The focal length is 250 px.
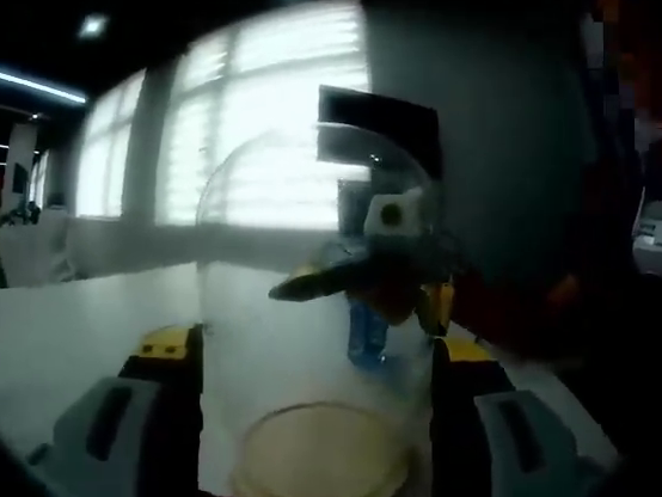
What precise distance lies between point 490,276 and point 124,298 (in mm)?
1618

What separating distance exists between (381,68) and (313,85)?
47.3 centimetres

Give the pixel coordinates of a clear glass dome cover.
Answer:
(290, 221)

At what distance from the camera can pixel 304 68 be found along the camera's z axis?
1.431 m

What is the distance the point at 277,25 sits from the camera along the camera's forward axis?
1.439 meters

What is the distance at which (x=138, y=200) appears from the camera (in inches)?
71.32

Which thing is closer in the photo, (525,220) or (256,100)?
(525,220)

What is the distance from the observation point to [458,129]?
1.199m

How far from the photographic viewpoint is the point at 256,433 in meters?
0.201

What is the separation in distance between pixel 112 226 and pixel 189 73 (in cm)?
174.9

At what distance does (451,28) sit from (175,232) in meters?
2.628

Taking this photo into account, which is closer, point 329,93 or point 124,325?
point 124,325

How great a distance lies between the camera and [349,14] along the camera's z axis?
1.311 m

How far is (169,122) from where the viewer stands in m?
1.700

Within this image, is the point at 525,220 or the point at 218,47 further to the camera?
the point at 218,47

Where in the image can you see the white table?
(63, 339)

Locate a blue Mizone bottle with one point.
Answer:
(367, 335)

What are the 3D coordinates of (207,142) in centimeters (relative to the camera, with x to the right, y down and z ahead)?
(-94.0, -78.7, 162.8)

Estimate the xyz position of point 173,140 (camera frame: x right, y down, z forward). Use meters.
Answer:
(-1.337, -0.890, 1.695)

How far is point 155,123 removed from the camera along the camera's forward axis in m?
1.735
